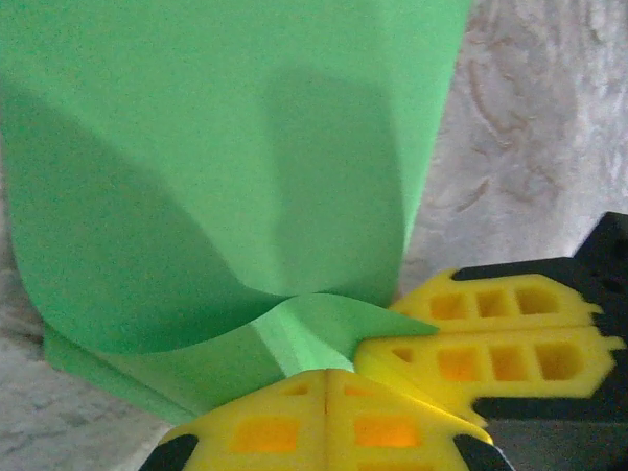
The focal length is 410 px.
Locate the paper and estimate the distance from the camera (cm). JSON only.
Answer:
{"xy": [219, 197], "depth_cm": 7.8}

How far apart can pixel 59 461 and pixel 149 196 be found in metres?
0.050

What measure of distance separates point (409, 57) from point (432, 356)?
79 millimetres

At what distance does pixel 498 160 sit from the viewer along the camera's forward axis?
16.3cm

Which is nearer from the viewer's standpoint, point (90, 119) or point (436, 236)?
point (90, 119)

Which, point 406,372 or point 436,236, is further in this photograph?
point 436,236

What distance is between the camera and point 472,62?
130 millimetres

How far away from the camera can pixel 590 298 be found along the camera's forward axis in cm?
11.1

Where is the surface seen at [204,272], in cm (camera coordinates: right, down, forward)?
(-2.1, 0.7, 8.0)

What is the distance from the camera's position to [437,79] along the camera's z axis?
4.64 inches

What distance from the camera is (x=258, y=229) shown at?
87mm

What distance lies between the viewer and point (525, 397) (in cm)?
9.4

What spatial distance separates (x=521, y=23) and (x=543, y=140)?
66 millimetres

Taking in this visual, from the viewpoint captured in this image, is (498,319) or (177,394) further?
(498,319)

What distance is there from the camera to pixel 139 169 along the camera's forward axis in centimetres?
6.7

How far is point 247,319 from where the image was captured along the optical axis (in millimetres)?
91

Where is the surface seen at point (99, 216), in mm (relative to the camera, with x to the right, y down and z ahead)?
(-34, -3, 65)

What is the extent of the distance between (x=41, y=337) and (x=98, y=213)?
0.072 feet
